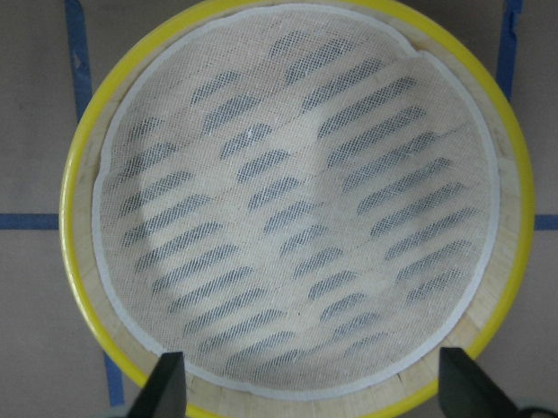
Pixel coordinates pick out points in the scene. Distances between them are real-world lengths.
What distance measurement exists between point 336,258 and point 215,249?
2.70 inches

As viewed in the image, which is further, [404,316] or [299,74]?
[404,316]

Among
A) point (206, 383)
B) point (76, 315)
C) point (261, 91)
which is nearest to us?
point (261, 91)

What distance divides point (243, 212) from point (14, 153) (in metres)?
0.139

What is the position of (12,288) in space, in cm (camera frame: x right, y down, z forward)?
(-16.9, 5.0, 26.3)

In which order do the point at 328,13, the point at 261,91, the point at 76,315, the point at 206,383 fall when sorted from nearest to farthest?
the point at 328,13
the point at 261,91
the point at 206,383
the point at 76,315

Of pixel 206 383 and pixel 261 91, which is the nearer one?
pixel 261 91

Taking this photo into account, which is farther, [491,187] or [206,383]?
[206,383]

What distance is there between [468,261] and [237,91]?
6.13 inches

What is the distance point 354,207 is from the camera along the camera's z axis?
23.0 cm

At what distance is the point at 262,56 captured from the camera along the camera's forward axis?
206 mm

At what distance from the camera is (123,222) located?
0.223 metres

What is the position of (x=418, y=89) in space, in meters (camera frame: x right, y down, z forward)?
(0.070, -0.060, 0.209)

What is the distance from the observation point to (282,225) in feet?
0.763

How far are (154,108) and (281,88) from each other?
6.5cm

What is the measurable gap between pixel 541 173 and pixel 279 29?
0.177 metres

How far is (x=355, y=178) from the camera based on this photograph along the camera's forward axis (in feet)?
0.741

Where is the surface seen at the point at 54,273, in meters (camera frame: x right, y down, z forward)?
(-0.141, 0.040, 0.262)

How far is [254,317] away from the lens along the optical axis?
0.245 meters

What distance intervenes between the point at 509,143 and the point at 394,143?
5.4 cm

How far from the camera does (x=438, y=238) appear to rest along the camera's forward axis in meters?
0.232

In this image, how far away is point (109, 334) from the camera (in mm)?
210

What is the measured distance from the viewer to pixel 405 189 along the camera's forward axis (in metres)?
0.226
